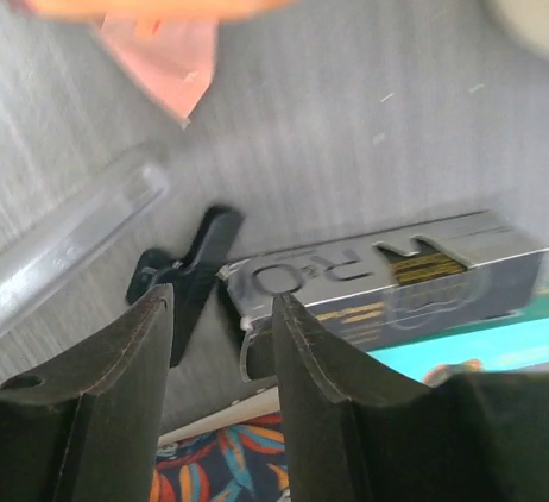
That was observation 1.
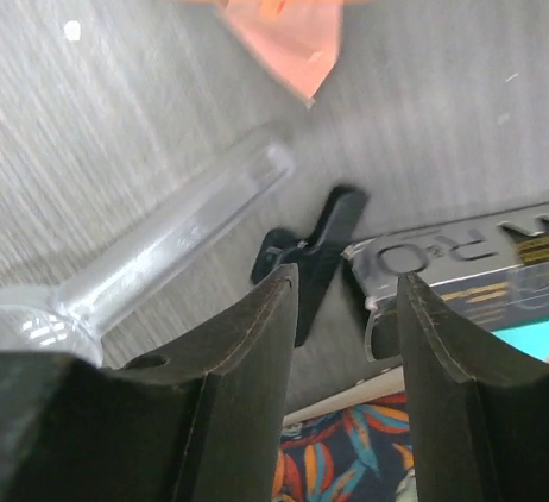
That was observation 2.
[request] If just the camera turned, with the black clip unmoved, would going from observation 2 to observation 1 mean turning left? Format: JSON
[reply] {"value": "no"}
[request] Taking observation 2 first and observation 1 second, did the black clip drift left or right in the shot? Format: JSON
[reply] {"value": "left"}
